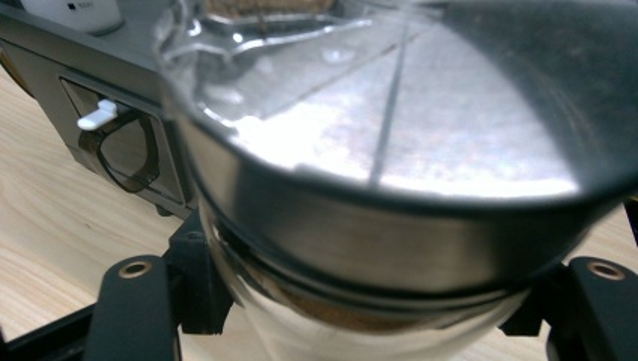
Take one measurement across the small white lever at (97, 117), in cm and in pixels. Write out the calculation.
Real size ~ 2.0 cm
Edge pixels: (83, 130), (114, 104)
Size in pixels = sqrt((114 - 83)**2 + (130 - 104)**2) = 40 px
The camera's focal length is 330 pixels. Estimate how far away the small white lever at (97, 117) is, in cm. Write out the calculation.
Depth = focal length * real size / size in pixels = 330 * 2.0 / 40 = 16.5 cm
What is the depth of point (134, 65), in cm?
15.7
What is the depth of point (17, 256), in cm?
22.7
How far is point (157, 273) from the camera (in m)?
0.060
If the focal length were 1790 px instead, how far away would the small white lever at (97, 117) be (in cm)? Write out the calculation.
Depth = focal length * real size / size in pixels = 1790 * 2.0 / 40 = 89.5 cm
